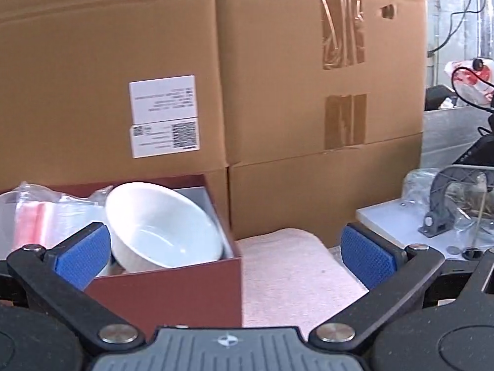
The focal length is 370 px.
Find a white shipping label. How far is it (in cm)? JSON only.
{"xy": [158, 138], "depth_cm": 40.5}
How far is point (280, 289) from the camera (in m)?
0.361
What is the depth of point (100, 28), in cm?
35.8
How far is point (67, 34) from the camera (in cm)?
35.2
